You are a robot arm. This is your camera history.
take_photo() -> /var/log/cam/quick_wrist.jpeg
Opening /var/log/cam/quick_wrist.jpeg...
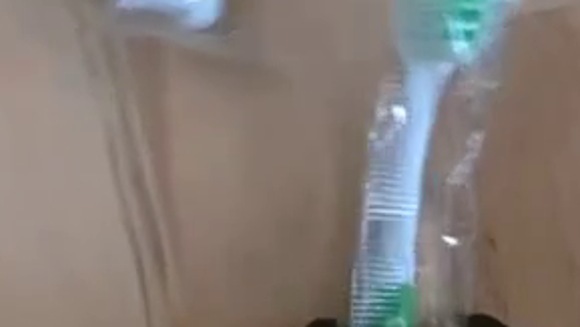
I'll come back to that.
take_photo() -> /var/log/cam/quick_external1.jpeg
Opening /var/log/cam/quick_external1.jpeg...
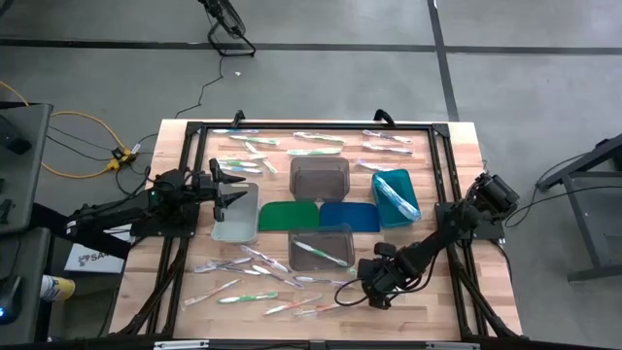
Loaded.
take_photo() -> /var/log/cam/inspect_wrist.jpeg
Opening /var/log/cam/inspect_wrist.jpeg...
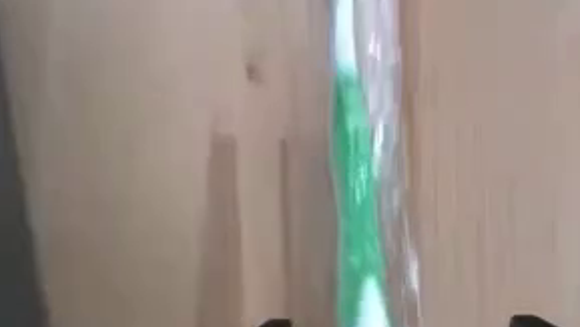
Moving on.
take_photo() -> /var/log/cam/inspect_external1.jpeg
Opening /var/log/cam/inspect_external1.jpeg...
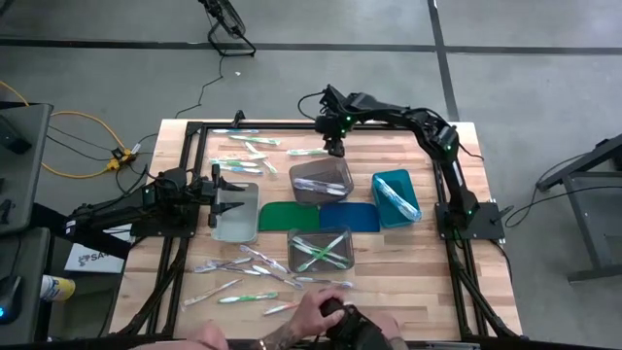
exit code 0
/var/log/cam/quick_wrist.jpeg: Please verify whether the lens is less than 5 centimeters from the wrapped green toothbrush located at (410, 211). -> No
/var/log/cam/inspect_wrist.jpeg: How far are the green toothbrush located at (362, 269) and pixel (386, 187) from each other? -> I'd say 2.1 centimeters.
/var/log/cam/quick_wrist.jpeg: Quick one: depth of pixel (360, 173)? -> Its depth is about 9.5 centimeters.
